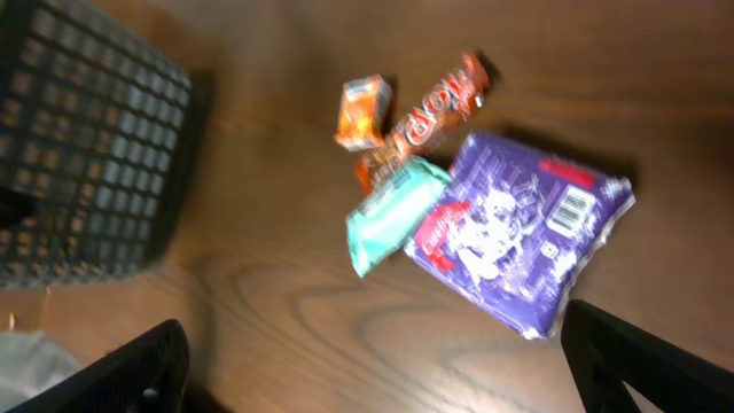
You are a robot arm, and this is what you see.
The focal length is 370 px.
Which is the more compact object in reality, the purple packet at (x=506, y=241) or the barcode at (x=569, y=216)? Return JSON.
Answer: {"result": "barcode"}
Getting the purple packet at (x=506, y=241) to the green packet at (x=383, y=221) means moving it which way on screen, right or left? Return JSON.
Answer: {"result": "left"}
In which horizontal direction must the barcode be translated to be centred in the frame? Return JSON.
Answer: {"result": "left"}
